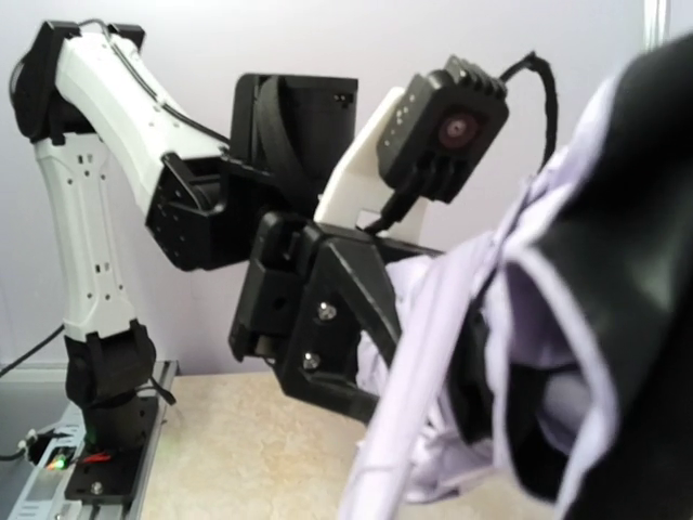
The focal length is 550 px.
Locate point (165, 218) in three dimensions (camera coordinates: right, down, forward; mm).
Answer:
(-110, -26, 337)

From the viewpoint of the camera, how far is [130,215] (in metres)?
0.713

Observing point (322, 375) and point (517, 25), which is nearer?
point (322, 375)

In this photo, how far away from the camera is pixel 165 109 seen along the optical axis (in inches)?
15.08

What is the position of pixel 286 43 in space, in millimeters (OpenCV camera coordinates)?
(-71, -281, 687)

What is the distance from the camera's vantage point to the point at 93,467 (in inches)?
20.48

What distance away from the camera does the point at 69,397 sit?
522mm

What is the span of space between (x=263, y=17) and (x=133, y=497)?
58.0 centimetres

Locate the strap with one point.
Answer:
(404, 401)

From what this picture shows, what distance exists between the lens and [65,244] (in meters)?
0.488

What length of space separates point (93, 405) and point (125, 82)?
322mm

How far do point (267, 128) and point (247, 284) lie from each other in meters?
0.081

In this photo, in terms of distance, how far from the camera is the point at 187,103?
68.2 cm

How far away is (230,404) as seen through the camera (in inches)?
26.62

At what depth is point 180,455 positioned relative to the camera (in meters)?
0.569

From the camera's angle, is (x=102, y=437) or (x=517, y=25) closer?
(x=102, y=437)

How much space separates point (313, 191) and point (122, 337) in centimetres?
34.0

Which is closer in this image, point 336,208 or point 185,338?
point 336,208
